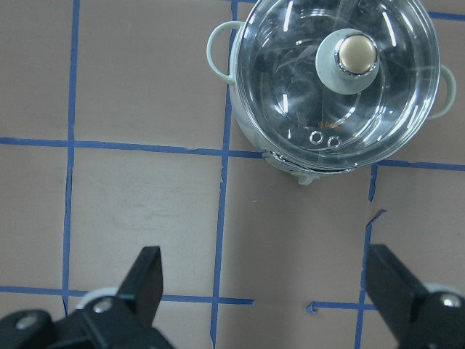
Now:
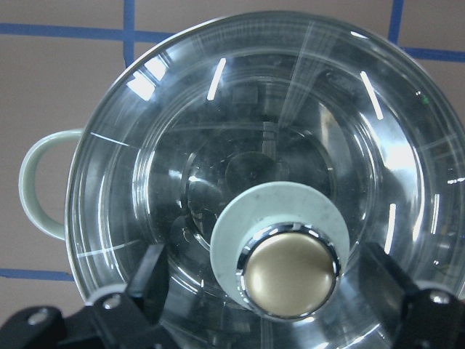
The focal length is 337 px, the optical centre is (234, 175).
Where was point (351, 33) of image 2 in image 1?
out of view
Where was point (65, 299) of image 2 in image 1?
[189, 172]
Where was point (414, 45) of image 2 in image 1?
hidden
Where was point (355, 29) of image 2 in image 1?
out of view
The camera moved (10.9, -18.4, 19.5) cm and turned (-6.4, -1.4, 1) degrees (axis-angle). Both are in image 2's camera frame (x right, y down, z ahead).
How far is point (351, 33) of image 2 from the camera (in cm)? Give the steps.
Match in image 1: out of view, so can't triangulate
Depth by eye: about 17.0 cm
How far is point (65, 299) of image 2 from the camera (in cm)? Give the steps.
Match in image 1: (189, 172)
Lens distortion: small
With the camera's turn undone = (189, 172) rotated by (6.4, 1.4, -1) degrees = (197, 135)
Parallax in y = 135 - 299 = -164 px
Pixels from centre = 135 - 175 = -40 px
Depth = (focal length * move down - pixels from centre * move ahead) / parallax = (337 * (-18.4) - (-40) * 19.5) / (-164) = (-6200.8 - (-780)) / (-164) = -5420.8 / (-164) = 33.1 cm
